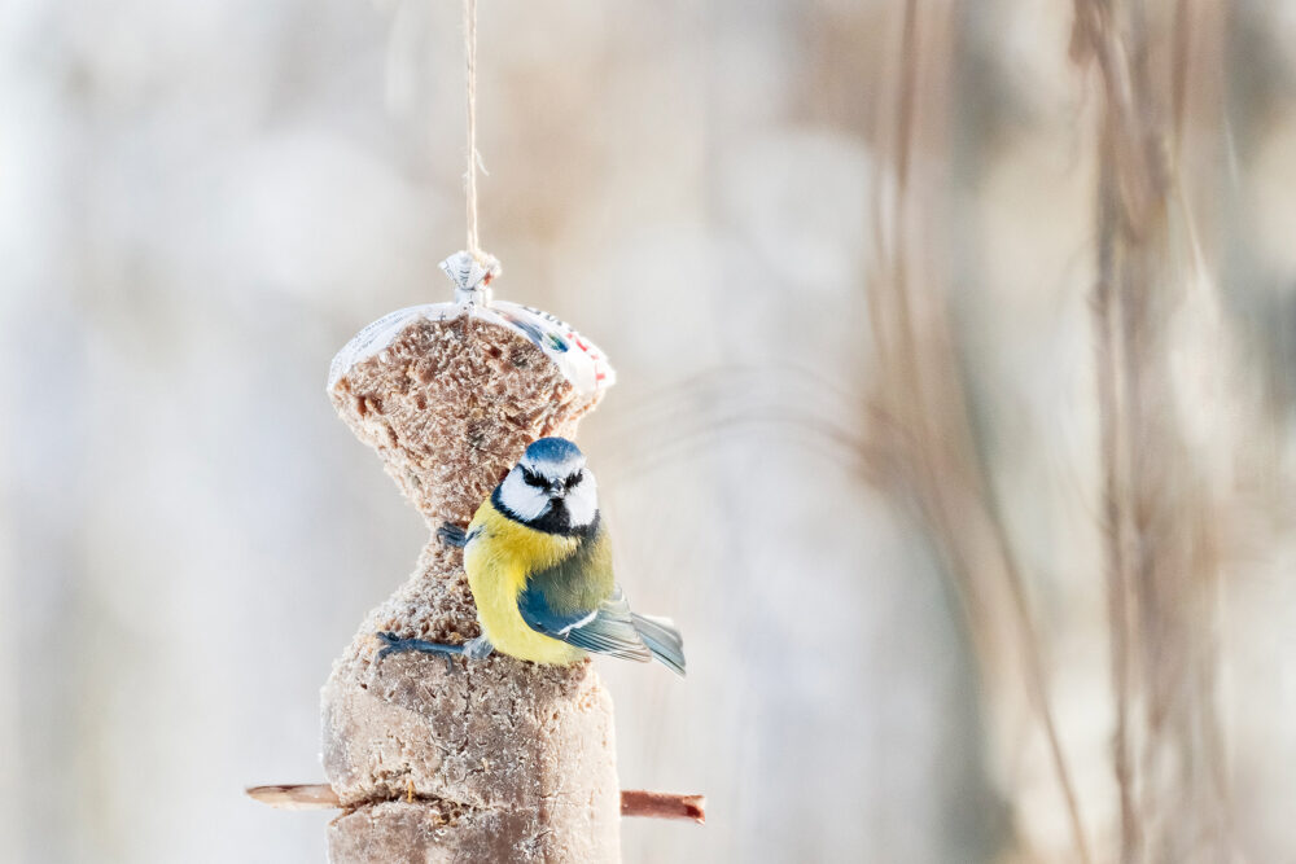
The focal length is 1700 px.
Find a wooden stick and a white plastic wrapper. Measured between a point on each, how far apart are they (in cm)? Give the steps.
Wooden stick: pixel (629, 802), depth ≈ 68.6 cm
White plastic wrapper: pixel (494, 312), depth ≈ 65.1 cm
Difference across the image ≈ 20.2 cm
Depth difference = 68.6 - 65.1 = 3.5 cm
Distance = √(difference across the image² + depth difference²) = √(20.2² + 3.5²) = 20.5 cm
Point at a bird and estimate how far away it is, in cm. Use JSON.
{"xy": [546, 571], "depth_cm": 62.5}
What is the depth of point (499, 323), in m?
0.65
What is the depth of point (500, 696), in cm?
63.0
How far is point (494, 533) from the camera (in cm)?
62.5
